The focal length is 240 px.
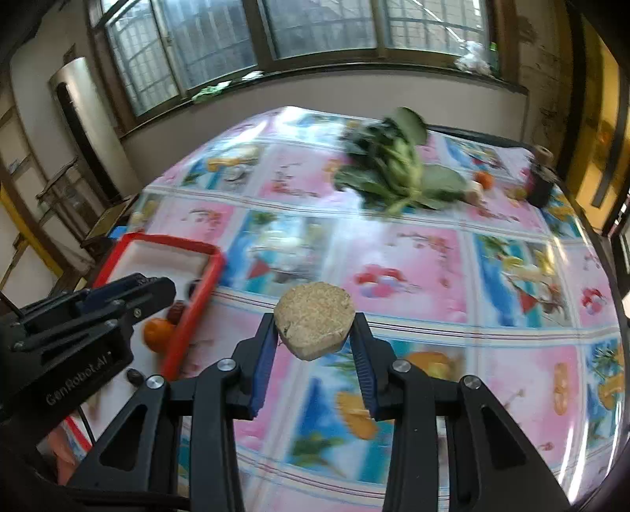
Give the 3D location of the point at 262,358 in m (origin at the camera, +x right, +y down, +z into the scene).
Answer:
(-0.019, 0.037, 0.084)

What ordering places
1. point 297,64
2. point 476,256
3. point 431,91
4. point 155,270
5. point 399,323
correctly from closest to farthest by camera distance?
point 399,323 < point 476,256 < point 155,270 < point 431,91 < point 297,64

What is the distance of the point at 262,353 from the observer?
86 mm

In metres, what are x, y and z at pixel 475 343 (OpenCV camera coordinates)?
(0.137, 0.070, 0.161)

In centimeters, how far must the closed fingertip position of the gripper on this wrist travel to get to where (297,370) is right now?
7.3

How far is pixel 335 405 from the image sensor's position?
0.514 ft

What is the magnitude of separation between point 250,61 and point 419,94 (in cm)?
92.4

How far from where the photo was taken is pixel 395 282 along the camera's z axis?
0.22 m

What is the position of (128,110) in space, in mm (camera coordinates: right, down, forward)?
(-1426, -1159, 1202)

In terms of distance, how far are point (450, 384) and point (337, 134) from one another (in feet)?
1.36

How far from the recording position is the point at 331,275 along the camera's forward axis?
234 millimetres

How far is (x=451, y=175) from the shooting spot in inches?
12.15

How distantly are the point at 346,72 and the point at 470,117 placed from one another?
2.020ft

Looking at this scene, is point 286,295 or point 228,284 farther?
point 228,284

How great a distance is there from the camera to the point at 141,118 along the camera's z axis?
1.27m

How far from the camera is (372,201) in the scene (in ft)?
0.98

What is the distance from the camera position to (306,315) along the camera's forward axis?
10.5 cm

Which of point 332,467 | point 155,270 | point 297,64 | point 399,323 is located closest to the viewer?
point 332,467

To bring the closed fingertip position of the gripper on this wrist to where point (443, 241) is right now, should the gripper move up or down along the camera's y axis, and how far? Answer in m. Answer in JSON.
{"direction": "up", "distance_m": 0.056}

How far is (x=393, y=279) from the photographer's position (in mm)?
218

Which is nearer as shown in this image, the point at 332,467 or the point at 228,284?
the point at 332,467

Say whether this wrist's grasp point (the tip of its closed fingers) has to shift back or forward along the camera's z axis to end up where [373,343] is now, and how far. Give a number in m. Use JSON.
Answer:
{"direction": "back", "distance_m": 0.039}

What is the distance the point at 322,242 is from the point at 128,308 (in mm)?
200

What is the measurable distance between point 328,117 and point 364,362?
18.47 inches

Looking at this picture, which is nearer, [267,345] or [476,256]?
[267,345]

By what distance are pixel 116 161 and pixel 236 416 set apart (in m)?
1.97

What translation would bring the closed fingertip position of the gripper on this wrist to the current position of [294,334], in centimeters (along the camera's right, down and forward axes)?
(-0.9, -0.5, -3.0)
